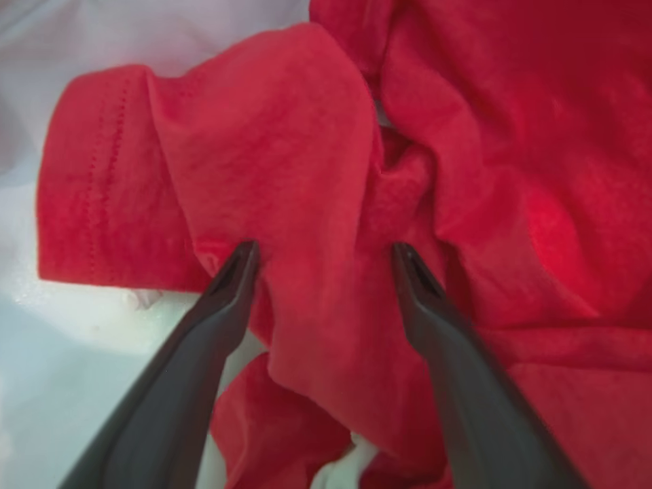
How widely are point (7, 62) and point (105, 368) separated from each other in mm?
105

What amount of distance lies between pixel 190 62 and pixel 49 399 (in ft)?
0.43

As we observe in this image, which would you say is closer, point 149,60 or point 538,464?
point 538,464

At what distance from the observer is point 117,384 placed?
12.4 cm

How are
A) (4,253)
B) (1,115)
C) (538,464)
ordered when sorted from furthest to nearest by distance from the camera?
(4,253) → (1,115) → (538,464)

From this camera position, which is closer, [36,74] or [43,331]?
[36,74]

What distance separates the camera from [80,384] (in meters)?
0.12

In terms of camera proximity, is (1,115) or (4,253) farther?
(4,253)

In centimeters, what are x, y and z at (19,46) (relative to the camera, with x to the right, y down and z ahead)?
(-7.2, -4.6, 6.9)

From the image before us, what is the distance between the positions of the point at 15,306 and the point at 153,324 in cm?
4.5

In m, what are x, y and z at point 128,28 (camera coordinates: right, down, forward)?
(-0.053, -0.058, 0.082)

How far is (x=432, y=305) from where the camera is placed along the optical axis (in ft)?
0.27

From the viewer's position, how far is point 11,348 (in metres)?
0.11

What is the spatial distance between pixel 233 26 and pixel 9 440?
167mm

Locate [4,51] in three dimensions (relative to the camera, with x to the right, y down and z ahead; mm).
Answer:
(-74, -45, 68)

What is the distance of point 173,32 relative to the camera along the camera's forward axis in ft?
0.29

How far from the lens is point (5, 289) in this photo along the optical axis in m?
0.10

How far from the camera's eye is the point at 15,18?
6.6cm

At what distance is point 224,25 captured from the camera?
0.10 meters

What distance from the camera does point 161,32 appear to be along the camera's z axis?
0.09 m

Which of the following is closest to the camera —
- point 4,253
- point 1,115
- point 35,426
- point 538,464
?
point 538,464
